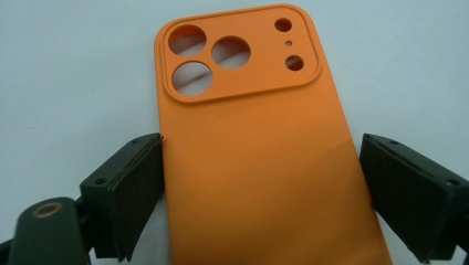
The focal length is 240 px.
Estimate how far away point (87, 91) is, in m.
0.11
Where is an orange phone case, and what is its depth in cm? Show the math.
Location: (269, 203)
Edges: (163, 149), (348, 133)
Span in the image = sqrt((348 - 163)^2 + (149 - 133)^2) = 186 px
True span ≈ 6.7 cm
Depth = focal length * true span / span in the image = 240 * 6.7 / 186 = 8.6 cm
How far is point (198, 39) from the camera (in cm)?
10.4
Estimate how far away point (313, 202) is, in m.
0.08
